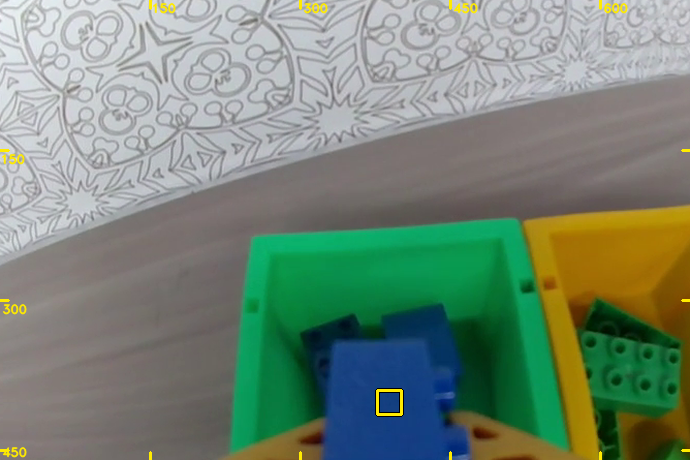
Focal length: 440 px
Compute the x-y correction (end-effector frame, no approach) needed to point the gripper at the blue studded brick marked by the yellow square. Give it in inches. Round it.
0 inches left, 1 inch up
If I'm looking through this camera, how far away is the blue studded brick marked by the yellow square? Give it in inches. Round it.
3 inches
